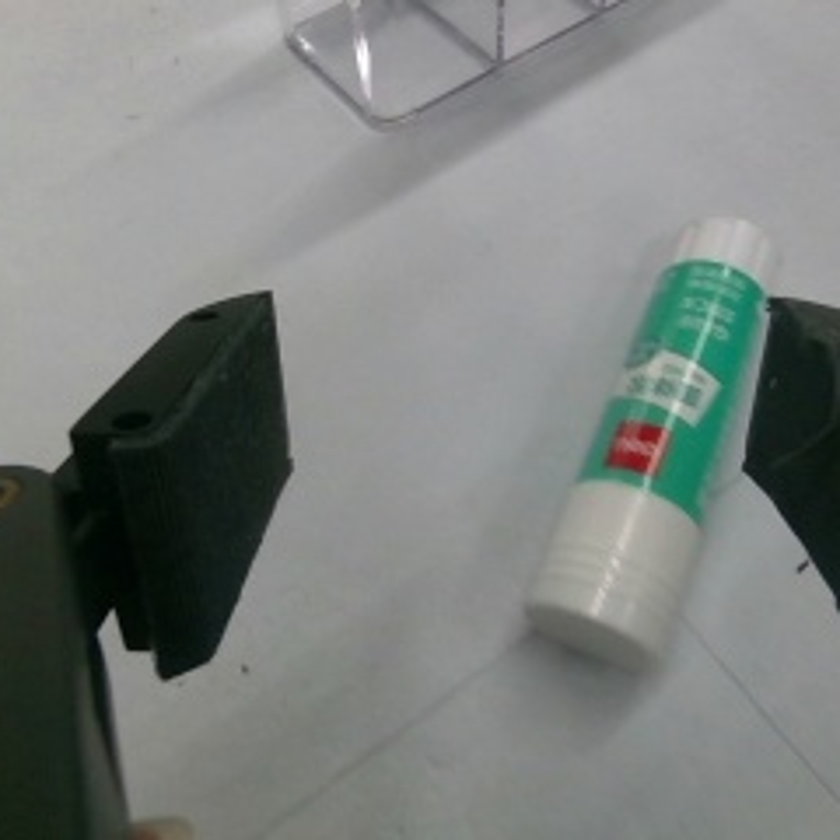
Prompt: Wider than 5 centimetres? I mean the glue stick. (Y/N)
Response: N

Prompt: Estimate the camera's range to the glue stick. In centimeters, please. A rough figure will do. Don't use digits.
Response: thirteen centimetres

